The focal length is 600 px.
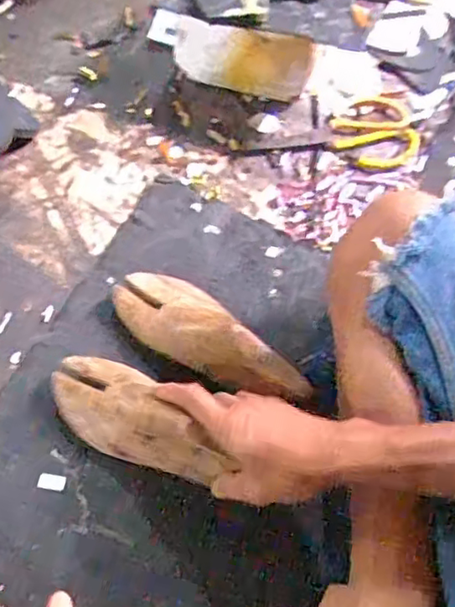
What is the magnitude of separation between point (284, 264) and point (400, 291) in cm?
21.7

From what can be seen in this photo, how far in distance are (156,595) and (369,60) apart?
73.7 cm

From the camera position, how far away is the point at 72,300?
2.200 feet

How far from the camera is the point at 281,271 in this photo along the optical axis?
0.693 m

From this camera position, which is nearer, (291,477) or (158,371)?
(291,477)

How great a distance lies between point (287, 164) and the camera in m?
0.776

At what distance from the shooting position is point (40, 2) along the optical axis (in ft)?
2.923

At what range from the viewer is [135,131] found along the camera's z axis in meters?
0.793

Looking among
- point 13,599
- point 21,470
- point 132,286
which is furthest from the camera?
point 132,286

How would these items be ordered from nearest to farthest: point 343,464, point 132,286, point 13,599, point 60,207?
point 343,464, point 13,599, point 132,286, point 60,207

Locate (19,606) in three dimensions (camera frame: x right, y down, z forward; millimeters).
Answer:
(-188, 274, 520)

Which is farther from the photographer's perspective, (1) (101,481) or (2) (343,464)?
(1) (101,481)

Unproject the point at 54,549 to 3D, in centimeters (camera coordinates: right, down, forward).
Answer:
(-16.3, 23.3, 54.8)

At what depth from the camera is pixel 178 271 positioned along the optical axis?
2.231 feet

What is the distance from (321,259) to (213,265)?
124mm

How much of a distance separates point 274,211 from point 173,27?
0.338 meters

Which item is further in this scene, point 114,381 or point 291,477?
point 114,381

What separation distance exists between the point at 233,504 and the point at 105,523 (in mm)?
130

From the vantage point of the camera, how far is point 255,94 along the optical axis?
840mm

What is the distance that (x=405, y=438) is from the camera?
1.444 feet

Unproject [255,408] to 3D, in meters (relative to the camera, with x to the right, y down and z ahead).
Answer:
(0.023, 0.089, 0.501)

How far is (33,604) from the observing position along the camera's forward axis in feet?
1.713

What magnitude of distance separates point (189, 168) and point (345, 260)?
291mm
